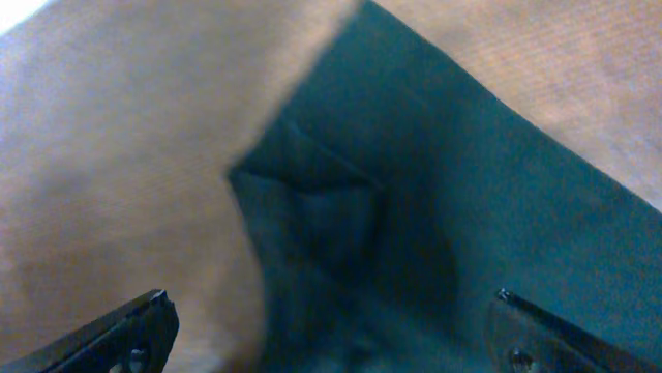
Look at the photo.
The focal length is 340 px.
Operator: How far does the shirt near (465, 187) sit from the spot at pixel (184, 203), in inches? Number only.
Robot: 4.8
Operator: Between the spot at pixel (228, 74) and the spot at pixel (499, 330), what's the distance, in inches? Number only.
Robot: 5.6
Operator: Distance of the shirt near (465, 187) from camera < 6 inches? (yes/no)
Robot: Yes.
Operator: Estimate the camera's range to the spot at pixel (228, 74). Give it in inches. Number only.
Robot: 6.0
Operator: I'd like the distance from the camera to the spot at pixel (324, 130). Give it in inches. Number only.
Robot: 5.3
Operator: How far apart, point to point, are the spot at pixel (324, 130) and the spot at pixel (637, 350), in inches? Number only.
Robot: 4.9
